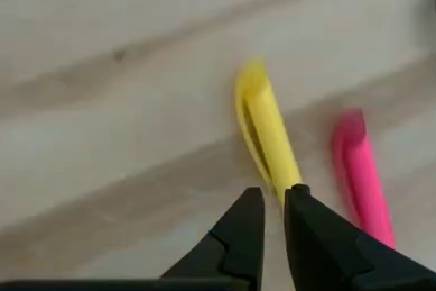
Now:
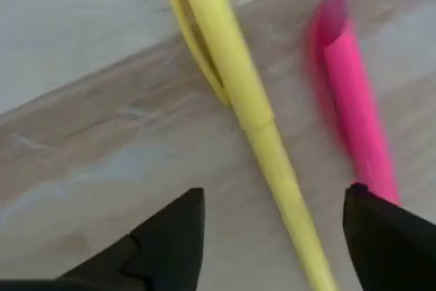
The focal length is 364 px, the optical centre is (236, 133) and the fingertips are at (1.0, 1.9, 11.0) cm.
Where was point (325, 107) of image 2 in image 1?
[344, 189]
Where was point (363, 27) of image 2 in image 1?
[374, 132]
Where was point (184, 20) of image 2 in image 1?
[245, 123]
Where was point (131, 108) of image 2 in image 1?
[194, 190]
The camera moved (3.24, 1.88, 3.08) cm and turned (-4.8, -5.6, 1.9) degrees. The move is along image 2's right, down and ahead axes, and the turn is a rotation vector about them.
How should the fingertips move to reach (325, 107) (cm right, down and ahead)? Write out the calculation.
Same point in image 1: (344, 189)
Lens distortion: small
Without the rotation = (344, 189) rotated by (4.8, 5.6, -1.9) degrees = (384, 155)
Disparity in x = 384 - 325 = 59 px
Pixels from centre = 384 - 236 = 148 px
Depth = (focal length * move right - pixels from centre * move ahead) / disparity = (364 * 3.24 - 148 * 3.08) / 59 = (1179.36 - 455.84) / 59 = 723.52 / 59 = 12.3 cm
Right of the camera = (x - centre x) * depth / focal length = (325 - 236) * 12.3 / 364 = 3.0 cm
Down from the camera = (y - centre y) * depth / focal length = (107 - 133) * 12.3 / 364 = -0.9 cm
From the fingertips = (right, down, depth) - fingertips = (3.0, -0.9, 12.3) - (1.0, 1.9, 11.0) = (2.0, -2.8, 1.3) cm
Between the fingers? no
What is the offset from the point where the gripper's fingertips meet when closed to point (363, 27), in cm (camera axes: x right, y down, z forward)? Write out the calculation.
Same point in image 1: (374, 132)
Lens distortion: small
Without the rotation = (374, 132) rotated by (4.8, 5.6, -1.9) degrees = (416, 95)
Disparity in y = 95 - 27 = 68 px
Pixels from centre = 95 - 133 = -38 px
Depth = (focal length * move down - pixels from centre * move ahead) / disparity = (364 * 1.88 - (-38) * 3.08) / 68 = (684.32 - (-117.04)) / 68 = 801.36 / 68 = 11.8 cm
Right of the camera = (x - centre x) * depth / focal length = (363 - 236) * 11.8 / 364 = 4.1 cm
Down from the camera = (y - centre y) * depth / focal length = (27 - 133) * 11.8 / 364 = -3.4 cm
From the fingertips = (right, down, depth) - fingertips = (4.1, -3.4, 11.8) - (1.0, 1.9, 11.0) = (3.1, -5.3, 0.8) cm
Between the fingers? no
